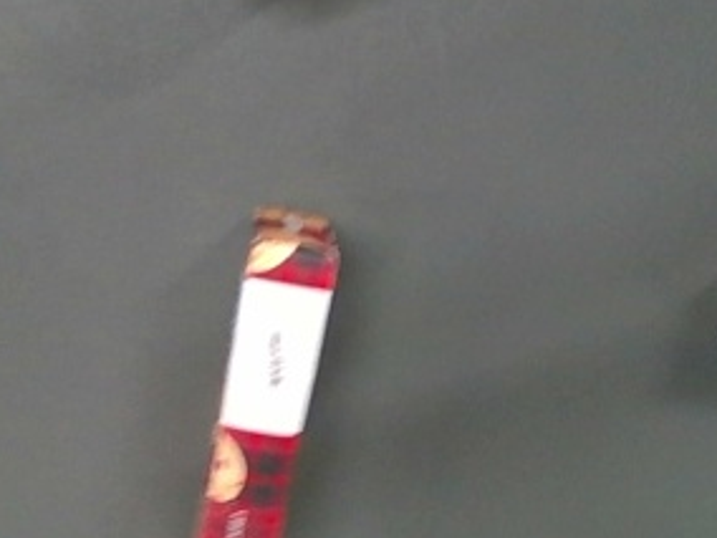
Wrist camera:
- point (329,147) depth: 53.4 centimeters
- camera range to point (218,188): 53.4 centimeters
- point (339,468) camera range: 57.5 centimeters
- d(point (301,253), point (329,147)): 9.3 centimeters
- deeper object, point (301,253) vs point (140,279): point (140,279)
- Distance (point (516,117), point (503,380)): 14.9 centimeters
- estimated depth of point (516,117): 53.8 centimeters
